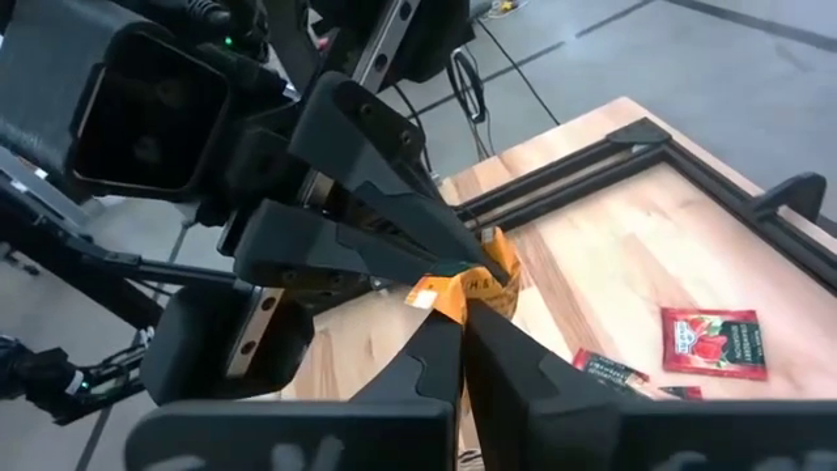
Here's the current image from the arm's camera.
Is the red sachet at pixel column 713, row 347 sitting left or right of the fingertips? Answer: right
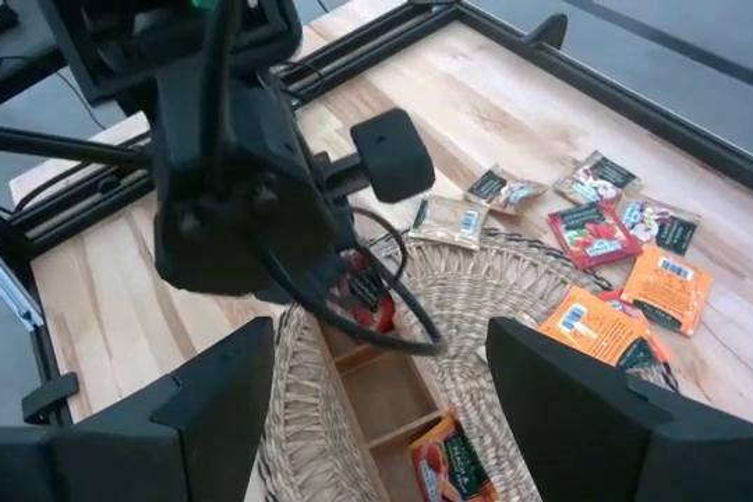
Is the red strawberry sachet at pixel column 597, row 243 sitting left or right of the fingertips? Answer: right
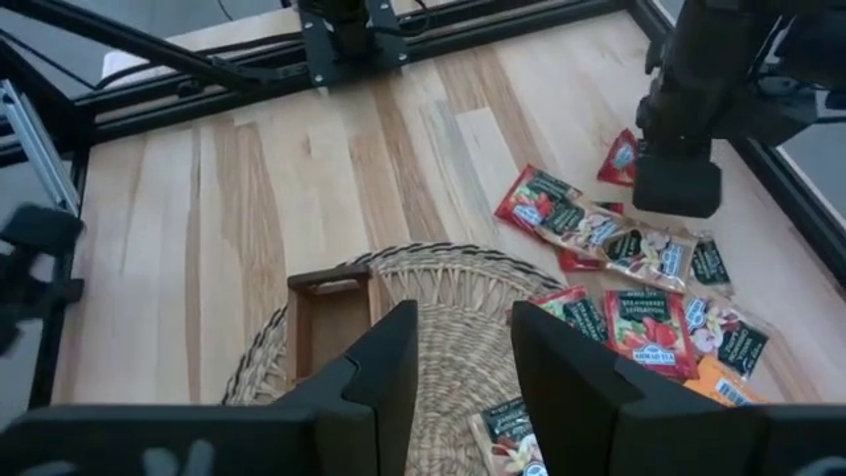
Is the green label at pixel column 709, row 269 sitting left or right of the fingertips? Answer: right
